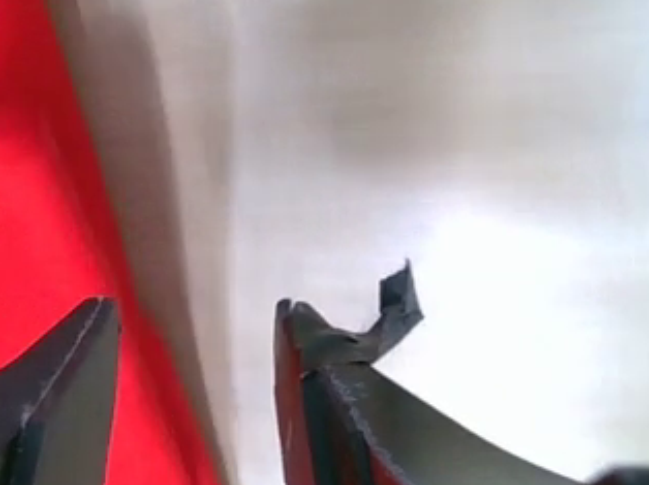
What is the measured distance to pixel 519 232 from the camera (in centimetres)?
17.8

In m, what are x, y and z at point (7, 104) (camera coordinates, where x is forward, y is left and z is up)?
(0.166, 0.068, 0.030)

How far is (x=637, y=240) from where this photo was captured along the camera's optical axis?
0.173 metres

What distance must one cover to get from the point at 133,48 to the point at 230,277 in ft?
0.198

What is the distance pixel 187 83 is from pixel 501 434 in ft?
0.367

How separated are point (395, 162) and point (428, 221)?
0.015m

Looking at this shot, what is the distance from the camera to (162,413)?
8.17 inches

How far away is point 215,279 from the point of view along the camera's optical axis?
201mm

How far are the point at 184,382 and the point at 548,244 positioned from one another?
0.333 ft

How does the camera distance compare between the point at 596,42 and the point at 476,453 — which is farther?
the point at 596,42

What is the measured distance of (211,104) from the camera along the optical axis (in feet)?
0.591

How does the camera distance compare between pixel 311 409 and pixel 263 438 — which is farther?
pixel 263 438

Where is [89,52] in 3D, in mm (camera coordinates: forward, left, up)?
(181, 54, 44)

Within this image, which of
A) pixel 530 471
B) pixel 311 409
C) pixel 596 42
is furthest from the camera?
pixel 596 42

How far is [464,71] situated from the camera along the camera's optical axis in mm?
165

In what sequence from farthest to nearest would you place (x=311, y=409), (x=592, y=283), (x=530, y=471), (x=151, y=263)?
(x=151, y=263) → (x=592, y=283) → (x=311, y=409) → (x=530, y=471)

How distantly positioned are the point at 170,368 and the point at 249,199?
55 millimetres

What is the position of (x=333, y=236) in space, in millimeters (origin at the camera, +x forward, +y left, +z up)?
(188, -2, 2)

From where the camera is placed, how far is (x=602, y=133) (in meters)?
0.165

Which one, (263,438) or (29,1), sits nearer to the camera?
(29,1)

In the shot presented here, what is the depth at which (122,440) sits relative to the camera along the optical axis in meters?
0.210

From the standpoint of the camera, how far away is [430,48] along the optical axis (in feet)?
0.540

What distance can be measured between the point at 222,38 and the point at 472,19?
0.052 m
